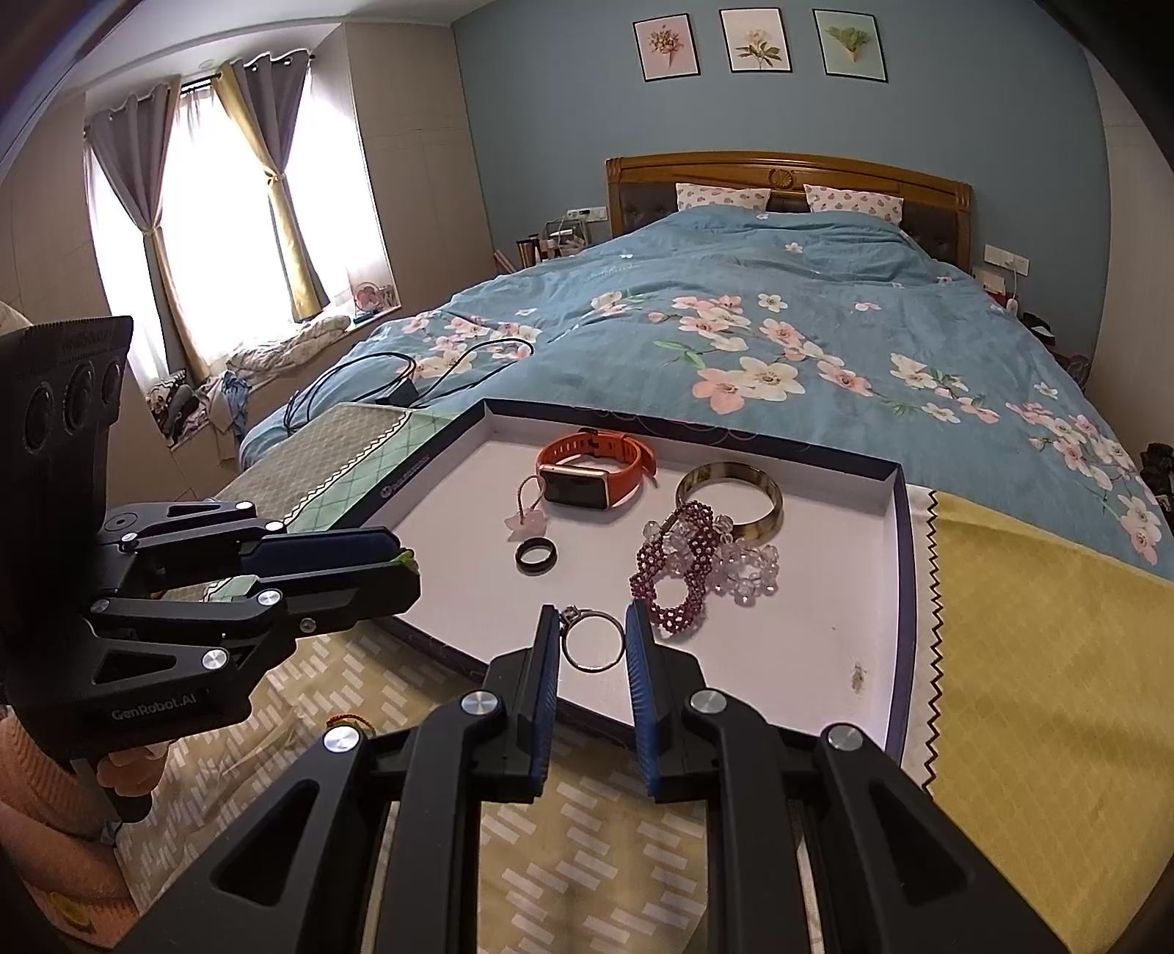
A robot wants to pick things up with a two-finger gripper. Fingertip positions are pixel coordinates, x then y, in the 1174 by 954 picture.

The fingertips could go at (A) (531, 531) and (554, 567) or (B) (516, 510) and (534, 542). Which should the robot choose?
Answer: B

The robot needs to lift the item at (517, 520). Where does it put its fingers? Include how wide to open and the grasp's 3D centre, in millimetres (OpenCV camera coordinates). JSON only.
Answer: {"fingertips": [[510, 505], [536, 551]], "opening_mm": 46, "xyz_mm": [-38, 11, 258]}

